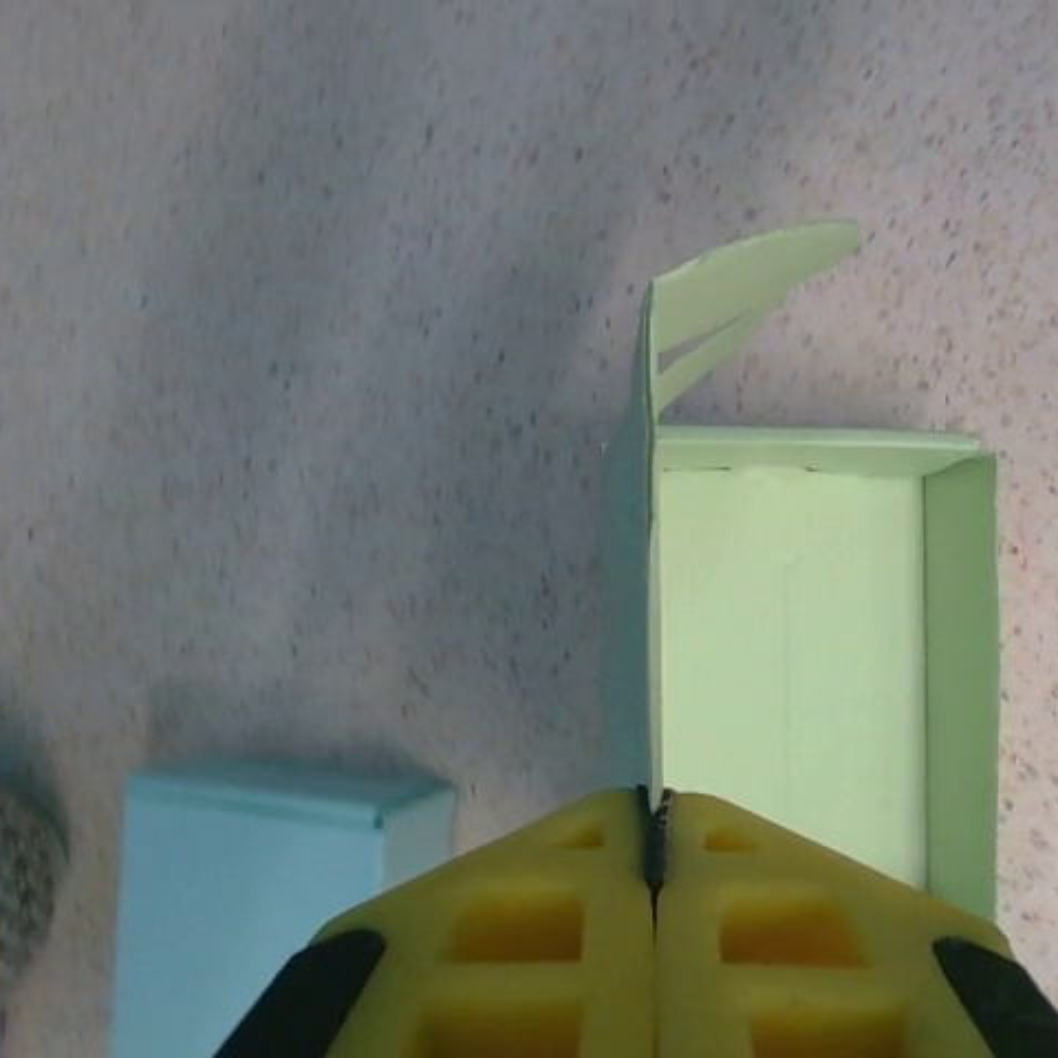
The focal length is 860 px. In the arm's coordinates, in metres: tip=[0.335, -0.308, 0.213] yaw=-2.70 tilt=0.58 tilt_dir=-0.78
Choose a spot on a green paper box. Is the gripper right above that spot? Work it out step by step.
Green paper box: pixel (801, 662)
Going straight down, the gripper lands at: (786, 674)
Offset right in the image ≈ 0.005 m
Offset up in the image ≈ 0.004 m
Image right, in the arm's axes = (cos(yaw), sin(yaw)) = (cos(-2.70), sin(-2.70)) = (-0.904, -0.427)
Image up, in the arm's axes = (-sin(yaw), cos(yaw)) = (0.427, -0.904)
Move = offset right × image right + offset up × image up = 0.005 × (-0.904, -0.427) + 0.004 × (0.427, -0.904) = (-0.003, -0.006) m
New position = tip + move = (0.335, -0.308) + (-0.003, -0.006) = (0.332, -0.314) m
Distance to move = √((-0.003)² + (-0.006)²) = 0.007 m
Lined up (within 0.02 m)? 0.007 < 0.02, so yes
